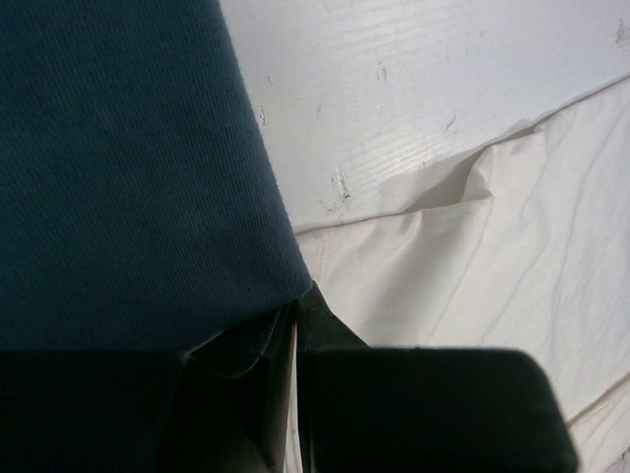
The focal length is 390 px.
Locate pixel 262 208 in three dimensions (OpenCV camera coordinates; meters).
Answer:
(-0.011, -0.008, 0.090)

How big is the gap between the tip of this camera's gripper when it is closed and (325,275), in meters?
0.013

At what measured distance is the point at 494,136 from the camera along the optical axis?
0.178m

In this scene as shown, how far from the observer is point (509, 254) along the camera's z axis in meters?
0.209

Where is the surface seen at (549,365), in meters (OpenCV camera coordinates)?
(0.170, 0.087, 0.270)

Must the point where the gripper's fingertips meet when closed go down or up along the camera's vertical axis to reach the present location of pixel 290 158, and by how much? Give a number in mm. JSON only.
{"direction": "up", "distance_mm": 46}

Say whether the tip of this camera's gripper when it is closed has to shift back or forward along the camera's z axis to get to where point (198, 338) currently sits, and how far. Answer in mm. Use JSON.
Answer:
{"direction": "back", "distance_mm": 59}

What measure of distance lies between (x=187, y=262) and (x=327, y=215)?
7.2 centimetres

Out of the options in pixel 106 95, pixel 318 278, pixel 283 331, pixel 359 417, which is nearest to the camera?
pixel 359 417

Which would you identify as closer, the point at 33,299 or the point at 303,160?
the point at 33,299

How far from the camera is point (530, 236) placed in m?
0.214

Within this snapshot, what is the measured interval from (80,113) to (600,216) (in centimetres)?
28.8

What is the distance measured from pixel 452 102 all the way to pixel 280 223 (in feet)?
0.352

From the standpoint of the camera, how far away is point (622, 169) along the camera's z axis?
0.240 metres

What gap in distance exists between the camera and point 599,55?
196mm

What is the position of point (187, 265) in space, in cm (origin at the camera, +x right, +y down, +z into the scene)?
(-2.7, 0.5, 8.4)

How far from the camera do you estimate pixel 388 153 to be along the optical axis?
0.152 meters

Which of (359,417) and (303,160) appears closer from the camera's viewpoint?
(359,417)

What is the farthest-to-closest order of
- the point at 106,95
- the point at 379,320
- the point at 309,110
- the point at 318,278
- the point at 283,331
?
the point at 379,320
the point at 318,278
the point at 309,110
the point at 283,331
the point at 106,95

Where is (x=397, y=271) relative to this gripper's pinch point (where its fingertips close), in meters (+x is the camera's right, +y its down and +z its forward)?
(0.044, -0.004, 0.023)

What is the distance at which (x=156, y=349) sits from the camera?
87 millimetres

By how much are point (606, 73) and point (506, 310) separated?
0.139 meters

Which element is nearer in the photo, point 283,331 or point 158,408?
point 158,408

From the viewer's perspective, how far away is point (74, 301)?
76 millimetres

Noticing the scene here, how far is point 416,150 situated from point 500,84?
0.176 feet

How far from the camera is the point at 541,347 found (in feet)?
0.844
